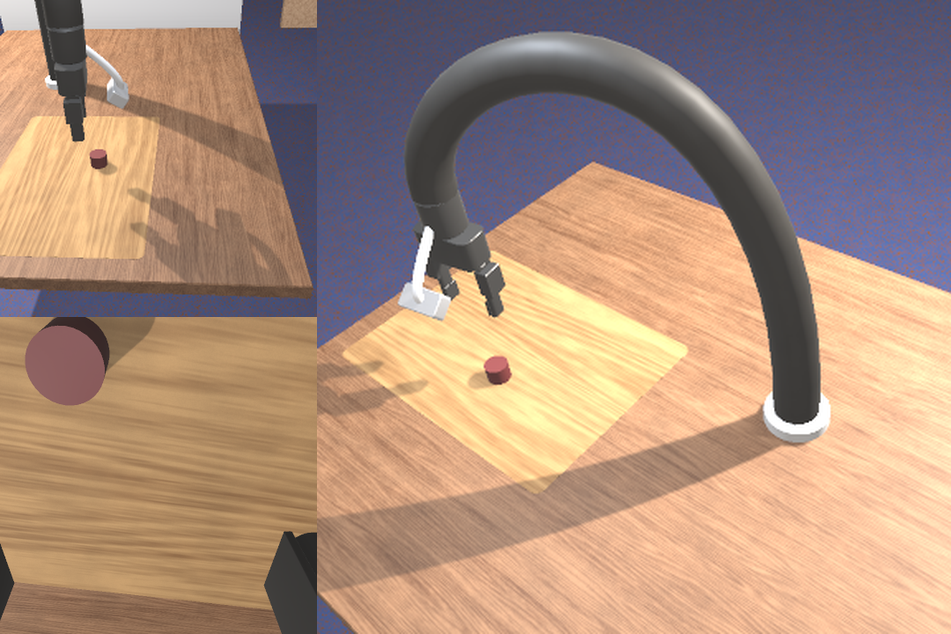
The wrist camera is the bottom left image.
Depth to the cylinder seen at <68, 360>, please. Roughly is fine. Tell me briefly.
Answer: About 14 cm from the camera.
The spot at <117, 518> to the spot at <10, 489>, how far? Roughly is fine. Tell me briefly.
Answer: Estimated: 8 cm.
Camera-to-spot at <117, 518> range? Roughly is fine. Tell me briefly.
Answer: It's roughly 24 cm from the lens.
